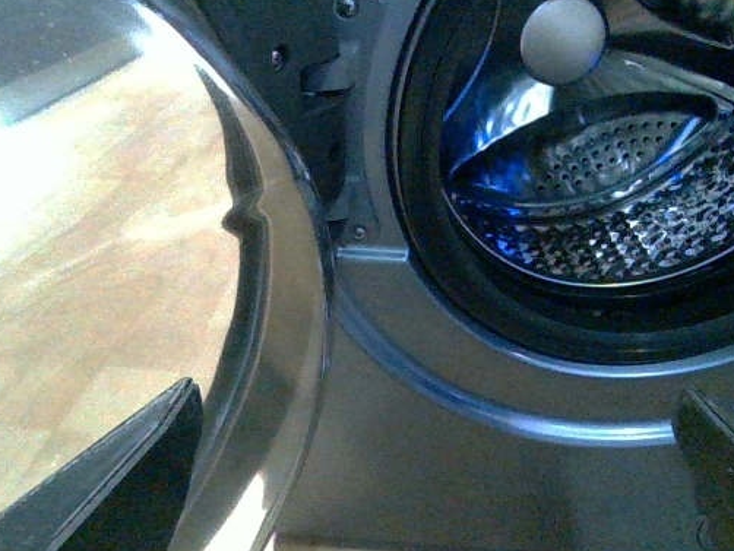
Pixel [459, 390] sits 19.6 inches from the camera.
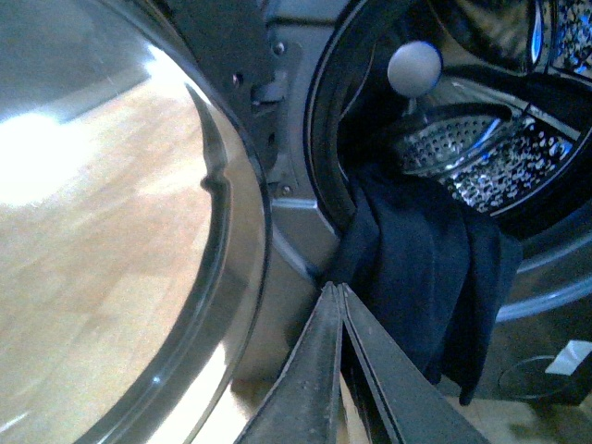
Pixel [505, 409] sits 25.0 inches from the camera.
